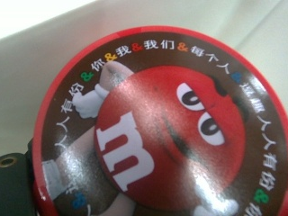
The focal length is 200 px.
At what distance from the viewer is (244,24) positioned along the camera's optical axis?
0.390ft

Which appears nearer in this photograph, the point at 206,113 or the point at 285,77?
the point at 206,113

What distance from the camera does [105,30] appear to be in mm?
64

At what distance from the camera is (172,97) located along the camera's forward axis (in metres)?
0.063

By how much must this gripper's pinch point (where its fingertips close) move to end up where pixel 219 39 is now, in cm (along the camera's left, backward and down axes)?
(-4.8, -1.5, -5.0)

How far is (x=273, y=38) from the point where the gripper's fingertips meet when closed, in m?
0.088

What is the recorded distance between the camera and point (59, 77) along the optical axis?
2.40 inches

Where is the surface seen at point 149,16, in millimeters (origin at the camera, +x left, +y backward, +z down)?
(-2, -70, -32)

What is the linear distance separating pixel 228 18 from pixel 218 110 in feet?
0.254

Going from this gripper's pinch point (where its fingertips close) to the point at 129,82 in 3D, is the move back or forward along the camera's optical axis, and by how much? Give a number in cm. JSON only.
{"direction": "back", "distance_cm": 4.9}

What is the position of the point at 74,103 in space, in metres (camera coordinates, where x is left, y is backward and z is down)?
(0.022, -0.060, -0.001)

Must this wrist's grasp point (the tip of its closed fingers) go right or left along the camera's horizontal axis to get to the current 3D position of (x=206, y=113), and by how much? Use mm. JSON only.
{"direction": "right", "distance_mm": 20}

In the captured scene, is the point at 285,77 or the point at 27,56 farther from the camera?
the point at 285,77

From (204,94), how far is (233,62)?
0.61 inches

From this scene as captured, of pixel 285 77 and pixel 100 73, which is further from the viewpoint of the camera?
pixel 285 77

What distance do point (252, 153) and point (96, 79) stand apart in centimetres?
5.2

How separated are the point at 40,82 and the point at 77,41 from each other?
0.019 m

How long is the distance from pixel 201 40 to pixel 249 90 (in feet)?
0.076

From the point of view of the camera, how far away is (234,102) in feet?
0.210

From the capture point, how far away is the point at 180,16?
0.088m

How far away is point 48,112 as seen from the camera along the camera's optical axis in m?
0.058

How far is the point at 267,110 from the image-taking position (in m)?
0.064

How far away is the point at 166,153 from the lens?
0.058 m

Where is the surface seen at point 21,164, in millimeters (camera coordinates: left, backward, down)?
(42, -64, 20)
